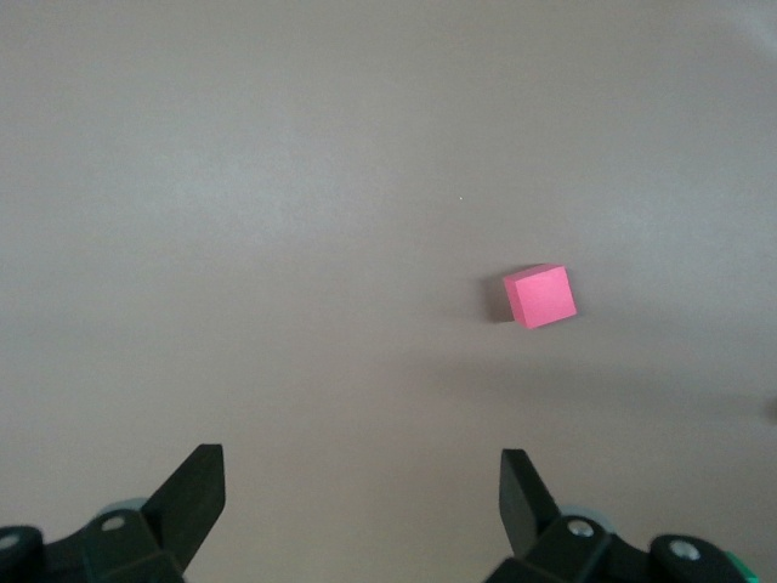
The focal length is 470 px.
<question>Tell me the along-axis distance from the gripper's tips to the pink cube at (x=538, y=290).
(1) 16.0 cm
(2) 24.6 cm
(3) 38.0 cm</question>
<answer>3</answer>
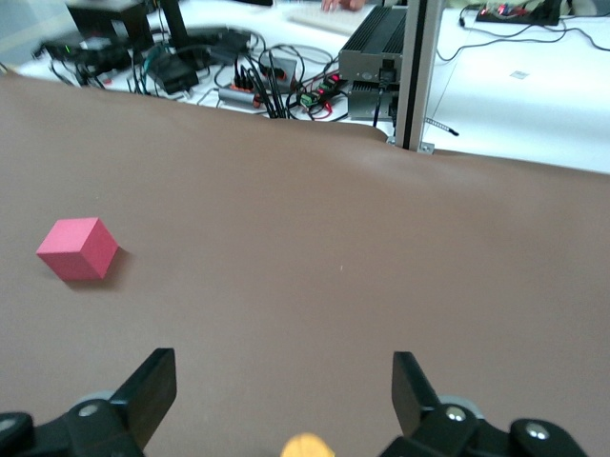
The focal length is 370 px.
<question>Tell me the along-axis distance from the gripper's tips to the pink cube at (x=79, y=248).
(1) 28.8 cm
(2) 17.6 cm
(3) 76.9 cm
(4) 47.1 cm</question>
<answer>1</answer>
